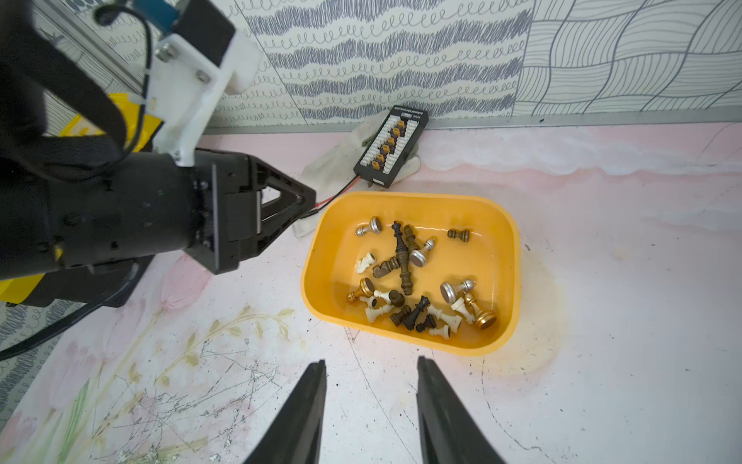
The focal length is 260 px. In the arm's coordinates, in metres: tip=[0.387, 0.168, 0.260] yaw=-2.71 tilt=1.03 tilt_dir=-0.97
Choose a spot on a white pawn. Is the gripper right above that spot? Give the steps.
White pawn: at (452, 319)
Where the gripper would land: (425, 390)
Offset right in the image ~ 0.039 m
Offset up in the image ~ 0.066 m
Image right, in the arm's axes = (cos(yaw), sin(yaw)) = (cos(-2.71), sin(-2.71)) = (-0.908, -0.418)
Image up, in the arm's axes = (-sin(yaw), cos(yaw)) = (0.418, -0.908)
Move = offset right * image right + offset up * image up = 0.039 * (-0.908, -0.418) + 0.066 * (0.418, -0.908) = (-0.008, -0.076) m
New position = tip + move = (0.387, 0.168) + (-0.008, -0.076) = (0.379, 0.092) m
Distance to move = sqrt((-0.008)**2 + (-0.076)**2) = 0.076 m
Lined up (within 0.02 m)? 0.076 >= 0.02, so no
